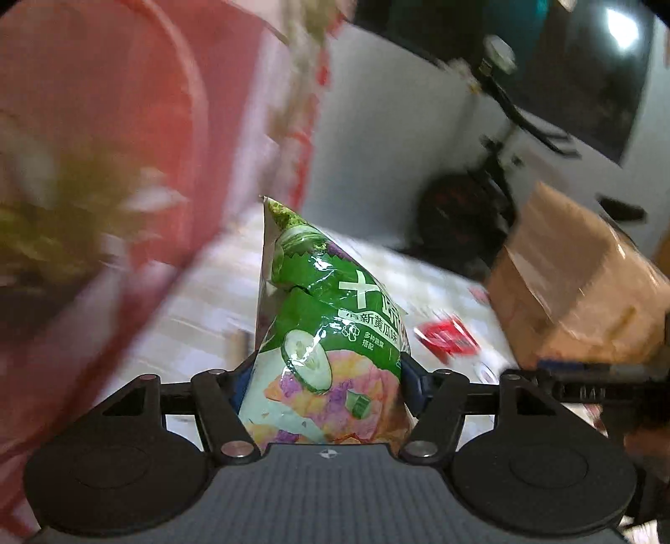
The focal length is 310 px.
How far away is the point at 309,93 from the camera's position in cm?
59.2

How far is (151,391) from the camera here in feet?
0.259

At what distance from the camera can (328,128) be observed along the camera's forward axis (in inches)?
42.81

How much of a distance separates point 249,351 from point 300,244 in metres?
0.172

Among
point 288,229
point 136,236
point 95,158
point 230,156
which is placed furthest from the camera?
point 230,156

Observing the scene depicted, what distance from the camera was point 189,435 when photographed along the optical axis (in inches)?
7.70

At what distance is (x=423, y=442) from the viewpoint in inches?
2.44

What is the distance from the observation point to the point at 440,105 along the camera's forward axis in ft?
4.388

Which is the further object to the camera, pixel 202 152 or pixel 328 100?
pixel 328 100

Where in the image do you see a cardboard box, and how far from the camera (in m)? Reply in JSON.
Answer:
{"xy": [578, 293], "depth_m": 0.282}

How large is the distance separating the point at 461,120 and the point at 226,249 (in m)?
1.633

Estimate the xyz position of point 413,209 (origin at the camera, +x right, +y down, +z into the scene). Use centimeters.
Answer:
(47.1, -41.7, 172.3)

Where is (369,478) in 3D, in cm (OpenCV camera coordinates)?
(0.7, 3.8, 5.2)

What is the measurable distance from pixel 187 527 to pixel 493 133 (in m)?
1.855

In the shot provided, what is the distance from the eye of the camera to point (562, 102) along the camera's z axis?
113.1 cm

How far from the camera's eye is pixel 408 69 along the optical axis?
3.615ft

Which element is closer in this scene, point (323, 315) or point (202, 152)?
point (323, 315)

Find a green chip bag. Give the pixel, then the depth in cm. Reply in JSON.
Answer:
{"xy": [327, 335], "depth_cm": 11.7}

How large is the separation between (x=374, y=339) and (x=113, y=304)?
28.0 centimetres
